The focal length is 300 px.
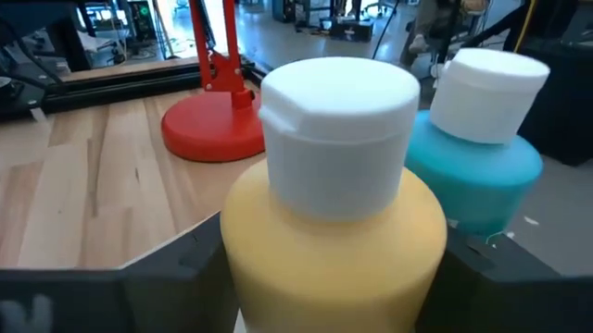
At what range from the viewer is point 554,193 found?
1551 mm

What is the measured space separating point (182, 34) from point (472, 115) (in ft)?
13.438

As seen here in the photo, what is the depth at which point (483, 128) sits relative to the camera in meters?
0.093

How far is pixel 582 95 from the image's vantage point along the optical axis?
1.645 m

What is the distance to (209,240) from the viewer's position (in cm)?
7.0

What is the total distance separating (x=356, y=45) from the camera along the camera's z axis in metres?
3.758

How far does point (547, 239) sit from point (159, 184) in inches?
64.28

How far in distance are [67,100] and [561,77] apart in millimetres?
2274

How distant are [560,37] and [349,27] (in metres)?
2.465

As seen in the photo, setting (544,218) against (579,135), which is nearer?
(544,218)

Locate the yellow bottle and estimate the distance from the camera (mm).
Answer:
(334, 231), 64 mm

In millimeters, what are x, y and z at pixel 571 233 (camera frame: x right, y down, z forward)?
(1249, 294, 1338)

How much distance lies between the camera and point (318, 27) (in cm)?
432.2

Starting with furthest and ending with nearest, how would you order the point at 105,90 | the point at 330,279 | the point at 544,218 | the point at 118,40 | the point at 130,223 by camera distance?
the point at 118,40 > the point at 544,218 > the point at 105,90 > the point at 130,223 > the point at 330,279

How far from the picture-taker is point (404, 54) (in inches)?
115.38

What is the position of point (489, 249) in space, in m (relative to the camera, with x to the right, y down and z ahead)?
(0.045, 0.019, 0.069)

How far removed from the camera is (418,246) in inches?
2.50

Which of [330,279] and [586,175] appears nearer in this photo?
[330,279]
